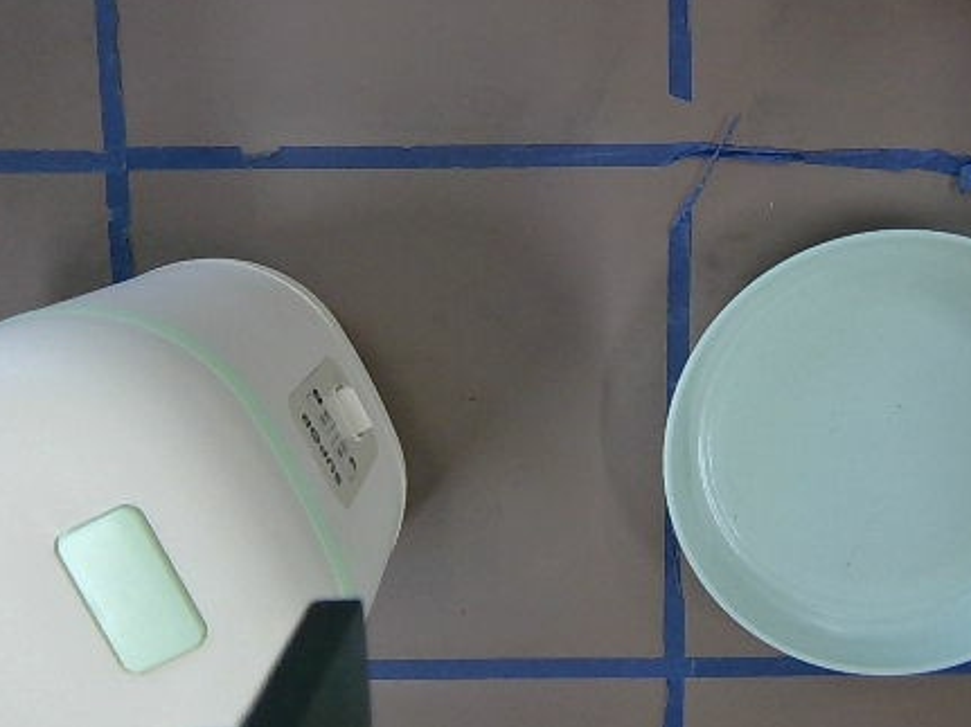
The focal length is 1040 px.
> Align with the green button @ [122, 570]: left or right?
Left!
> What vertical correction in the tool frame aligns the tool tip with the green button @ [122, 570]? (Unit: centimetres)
It's 4.3 centimetres down.
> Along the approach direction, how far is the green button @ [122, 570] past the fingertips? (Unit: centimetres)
12.0 centimetres ahead.
